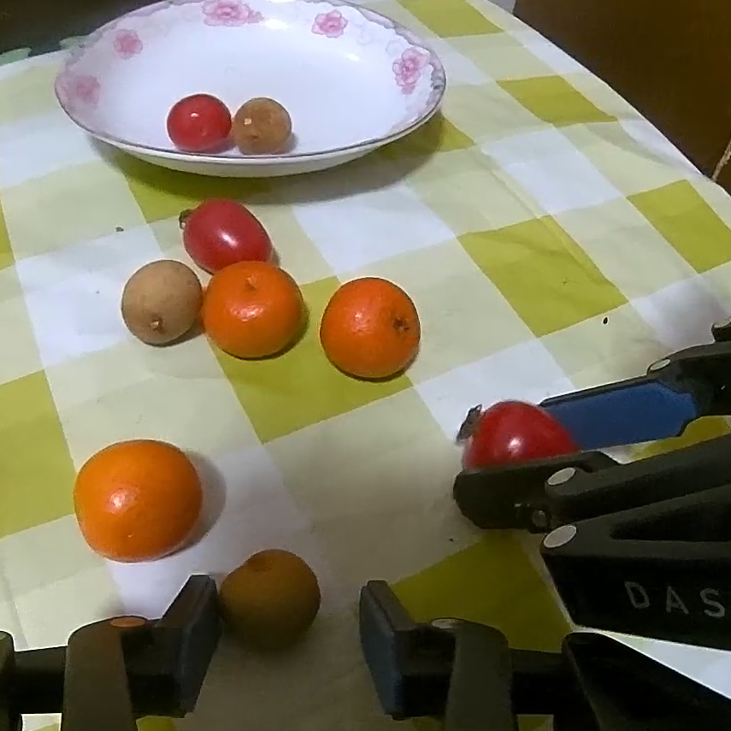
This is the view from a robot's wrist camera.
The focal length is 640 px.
Pushing a blind up over this picture from the bottom, which disappears first: the small red tomato seen at (198, 122) or the brown round fruit seen at (269, 597)? Answer: the brown round fruit
Suppose a lens blur is added that grows stronger with distance from the camera. Which of the brown round fruit seen at (269, 597) or the small red tomato seen at (198, 122) would be less blurred? Answer: the brown round fruit
Rotate this image 180 degrees: would the small red tomato seen at (198, 122) then appear higher than the brown round fruit seen at (269, 597)? Answer: no
If a point cloud filter discards everything nearer than a cutoff distance, which of the brown round fruit seen at (269, 597) or the small red tomato seen at (198, 122) could survive while the other is cut? Answer: the small red tomato
